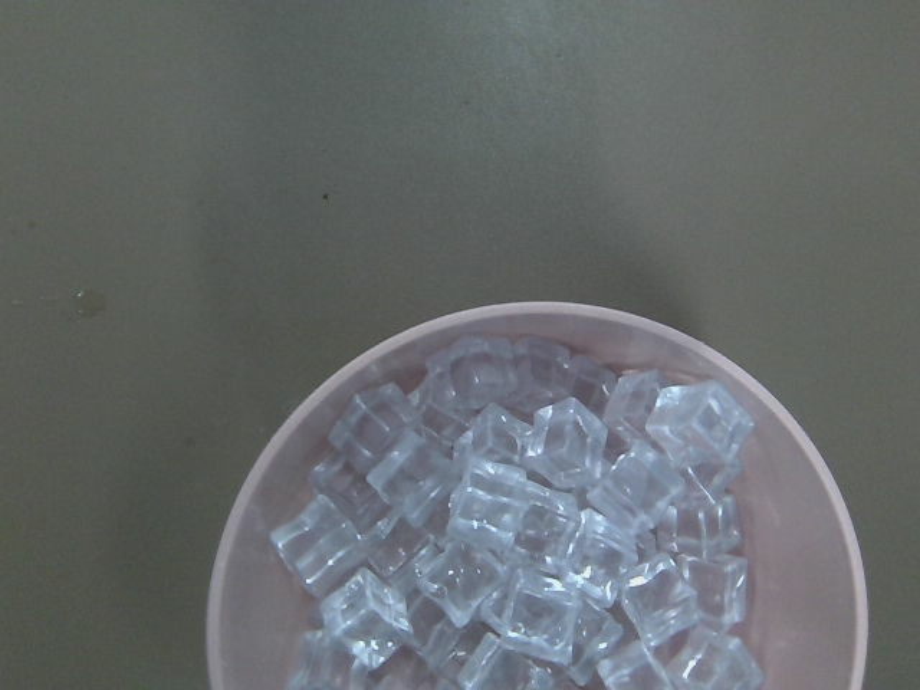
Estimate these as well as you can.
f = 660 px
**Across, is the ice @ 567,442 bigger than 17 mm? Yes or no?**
yes

